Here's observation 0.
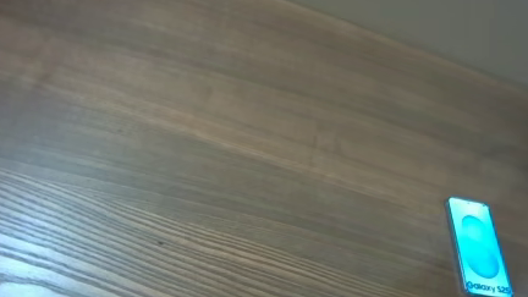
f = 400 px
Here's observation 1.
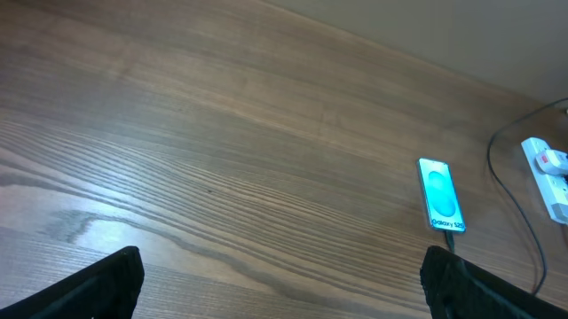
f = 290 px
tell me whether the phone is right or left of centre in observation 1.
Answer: right
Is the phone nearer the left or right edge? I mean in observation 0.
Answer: right
